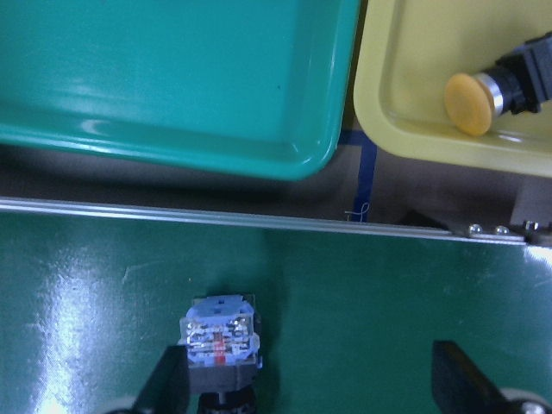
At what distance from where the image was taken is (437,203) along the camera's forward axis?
0.882 ft

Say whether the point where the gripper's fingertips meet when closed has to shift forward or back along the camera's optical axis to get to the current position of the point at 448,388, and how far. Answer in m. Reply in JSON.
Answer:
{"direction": "back", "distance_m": 0.030}

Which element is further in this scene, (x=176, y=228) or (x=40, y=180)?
(x=40, y=180)

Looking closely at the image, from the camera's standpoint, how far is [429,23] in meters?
0.245

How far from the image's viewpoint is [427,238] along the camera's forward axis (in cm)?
19.8

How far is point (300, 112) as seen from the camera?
0.252m

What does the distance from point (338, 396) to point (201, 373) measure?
0.255 ft

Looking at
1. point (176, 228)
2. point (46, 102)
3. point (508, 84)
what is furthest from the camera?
point (46, 102)

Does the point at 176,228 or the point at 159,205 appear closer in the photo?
the point at 176,228

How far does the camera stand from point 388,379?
212mm

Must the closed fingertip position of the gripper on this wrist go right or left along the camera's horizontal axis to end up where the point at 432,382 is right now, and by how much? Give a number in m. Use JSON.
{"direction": "right", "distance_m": 0.044}

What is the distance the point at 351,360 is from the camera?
0.210 m

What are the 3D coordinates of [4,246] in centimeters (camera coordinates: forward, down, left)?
(19.1, 1.9, 13.1)

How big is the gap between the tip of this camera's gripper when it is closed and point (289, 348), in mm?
50

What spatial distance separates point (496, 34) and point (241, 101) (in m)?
0.163

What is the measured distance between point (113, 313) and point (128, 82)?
0.448 ft

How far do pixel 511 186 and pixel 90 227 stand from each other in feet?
0.849

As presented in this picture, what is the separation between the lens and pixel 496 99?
223 mm

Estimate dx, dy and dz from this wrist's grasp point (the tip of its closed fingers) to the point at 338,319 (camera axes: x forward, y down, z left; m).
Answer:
(0.045, 0.000, -0.019)

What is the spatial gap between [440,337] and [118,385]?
16.9 cm

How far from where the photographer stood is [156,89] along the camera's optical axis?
9.66 inches

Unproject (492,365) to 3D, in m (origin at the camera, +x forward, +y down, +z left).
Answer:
(0.213, 0.085, -0.114)

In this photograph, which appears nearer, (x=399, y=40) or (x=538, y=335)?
(x=538, y=335)

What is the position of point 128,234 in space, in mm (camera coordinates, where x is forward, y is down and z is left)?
(193, 13, 71)

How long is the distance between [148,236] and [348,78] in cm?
14.6

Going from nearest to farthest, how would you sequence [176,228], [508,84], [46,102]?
1. [176,228]
2. [508,84]
3. [46,102]

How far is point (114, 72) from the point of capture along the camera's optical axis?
24.3 cm
